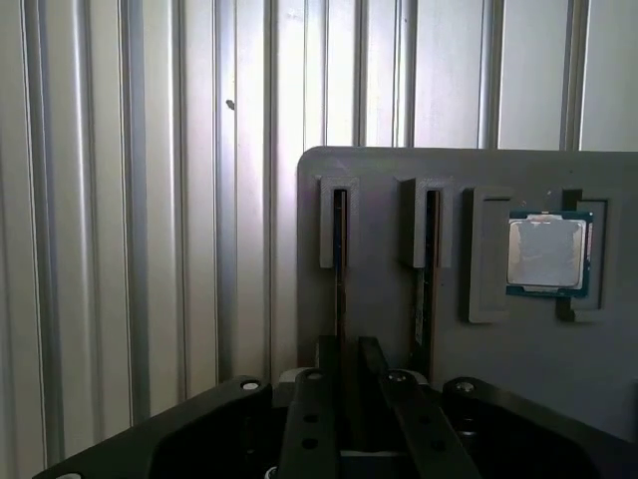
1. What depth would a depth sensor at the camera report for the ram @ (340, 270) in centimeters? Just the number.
16.7
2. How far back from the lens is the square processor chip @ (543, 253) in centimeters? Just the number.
16.8
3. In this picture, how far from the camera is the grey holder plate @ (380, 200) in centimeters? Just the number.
16.9
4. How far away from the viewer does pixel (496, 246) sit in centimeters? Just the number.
16.8
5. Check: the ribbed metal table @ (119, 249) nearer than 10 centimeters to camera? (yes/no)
No
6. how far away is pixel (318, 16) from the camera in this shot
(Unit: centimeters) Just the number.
17.2
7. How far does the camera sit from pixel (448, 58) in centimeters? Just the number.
17.5
